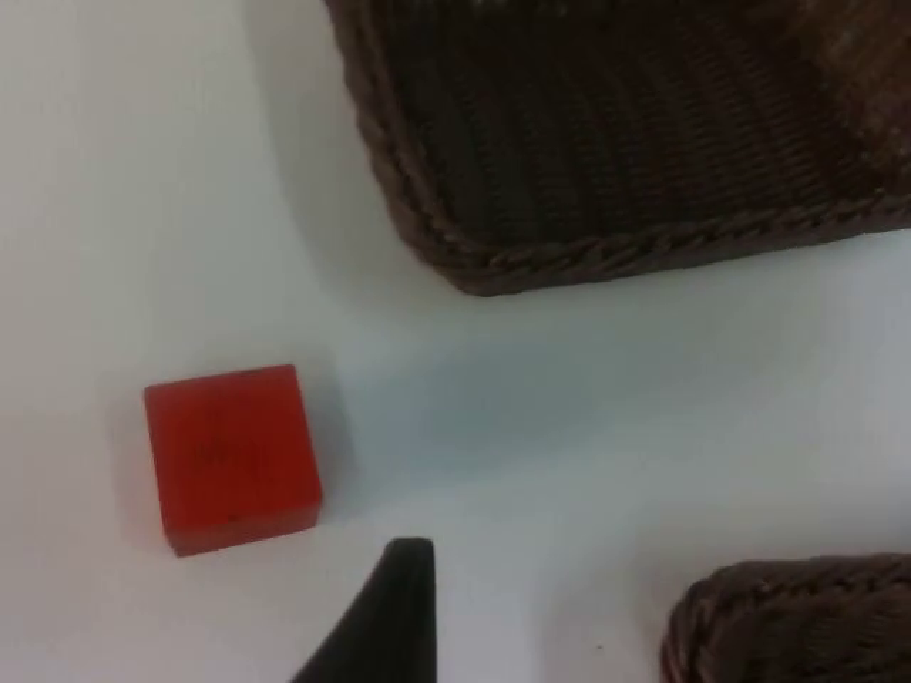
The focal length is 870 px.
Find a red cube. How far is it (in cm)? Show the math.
Position in the image: (231, 457)
Endpoints: (155, 473), (313, 447)
Size in the image = √((313 - 155)² + (473 - 447)²) = 160 px
Real size ≈ 4.9 cm
Distance = focal length · real size / size in the image = 870 · 4.9 / 160 = 26.6 cm
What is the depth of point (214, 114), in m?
0.39
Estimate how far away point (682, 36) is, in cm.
44.2
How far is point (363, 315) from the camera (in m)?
0.36
